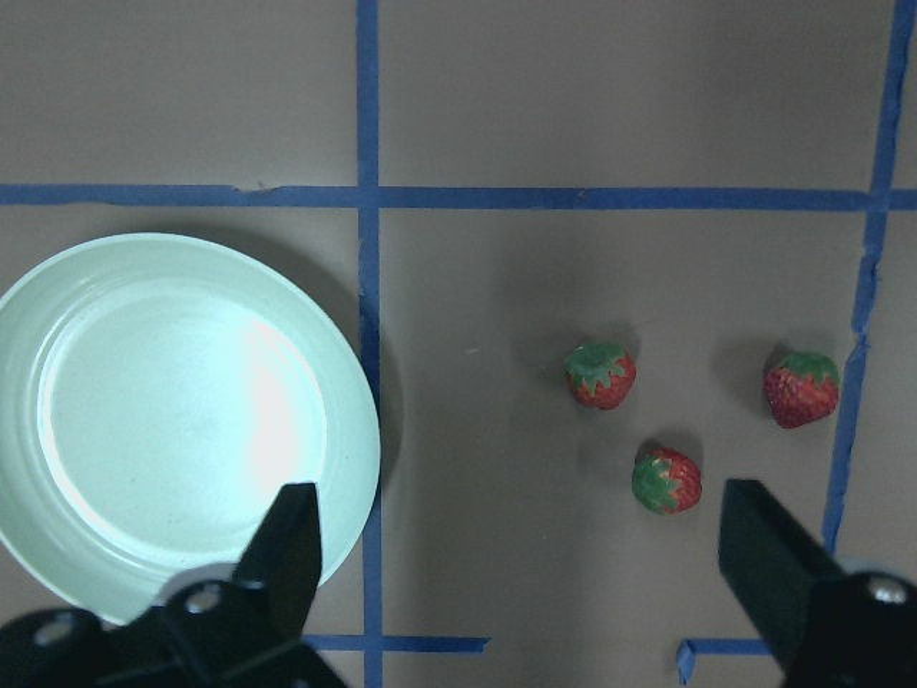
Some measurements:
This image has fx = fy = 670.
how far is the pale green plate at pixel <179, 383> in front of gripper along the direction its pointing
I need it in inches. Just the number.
6.3
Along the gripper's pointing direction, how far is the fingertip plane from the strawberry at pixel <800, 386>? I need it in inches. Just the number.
5.7
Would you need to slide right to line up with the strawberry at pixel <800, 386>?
Yes
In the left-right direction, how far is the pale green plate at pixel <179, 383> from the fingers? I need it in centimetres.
15.4 left
